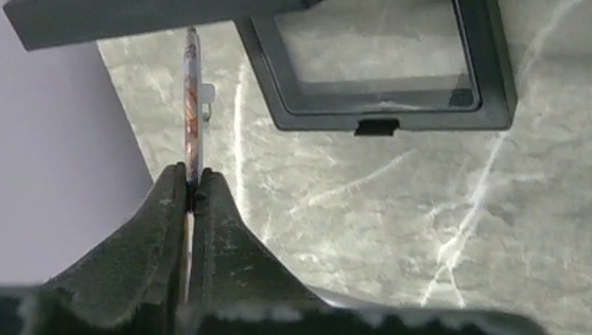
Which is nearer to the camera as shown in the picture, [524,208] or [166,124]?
[524,208]

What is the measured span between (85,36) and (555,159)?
0.122m

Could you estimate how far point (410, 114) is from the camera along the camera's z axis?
16.8cm

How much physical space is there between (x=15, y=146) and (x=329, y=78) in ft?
0.415

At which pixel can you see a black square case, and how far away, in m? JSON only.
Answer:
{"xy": [380, 35], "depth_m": 0.160}

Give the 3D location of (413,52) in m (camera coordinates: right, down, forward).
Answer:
(0.029, -0.029, 0.158)

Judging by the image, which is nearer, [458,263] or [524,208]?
[524,208]

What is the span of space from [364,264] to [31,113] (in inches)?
5.39

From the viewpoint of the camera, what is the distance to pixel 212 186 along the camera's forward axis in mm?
126

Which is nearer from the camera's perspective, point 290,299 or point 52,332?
point 52,332

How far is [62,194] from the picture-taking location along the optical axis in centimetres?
24.9

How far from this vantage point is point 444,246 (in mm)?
206

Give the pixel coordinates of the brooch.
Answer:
[195,97]

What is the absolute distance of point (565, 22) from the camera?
0.144 metres

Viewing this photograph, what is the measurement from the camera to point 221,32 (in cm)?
19.3

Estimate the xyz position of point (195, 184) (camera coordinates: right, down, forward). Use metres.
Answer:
(-0.021, 0.003, 0.130)

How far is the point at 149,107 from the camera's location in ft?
0.772

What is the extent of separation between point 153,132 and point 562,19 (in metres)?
0.155

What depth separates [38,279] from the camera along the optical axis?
9.63 inches
